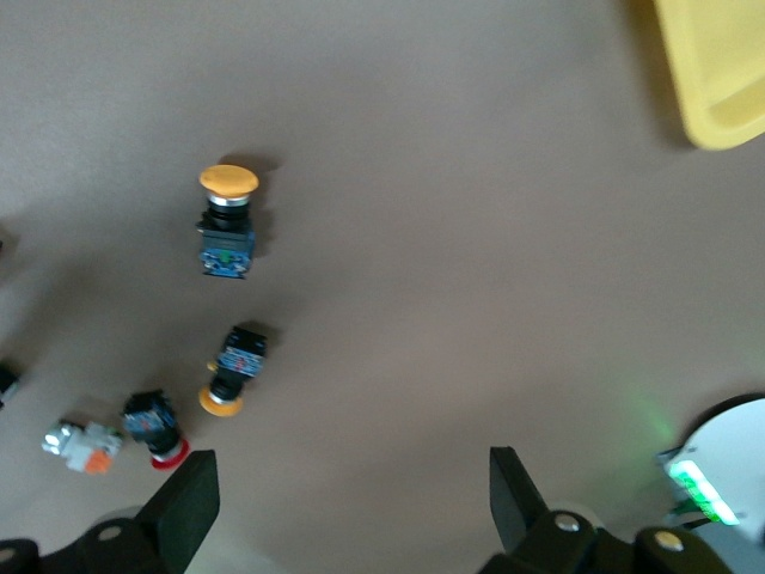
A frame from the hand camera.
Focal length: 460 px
**Splitting the image down the middle, would the right piece hold less or more of the yellow-capped button at (230,182) than the left piece?**
less

**In photo terms, if a rope tied to the yellow-capped button at (230,182) is pulled rightwards, does the yellow-capped button at (230,182) move away from the centre or toward the centre?**
toward the centre

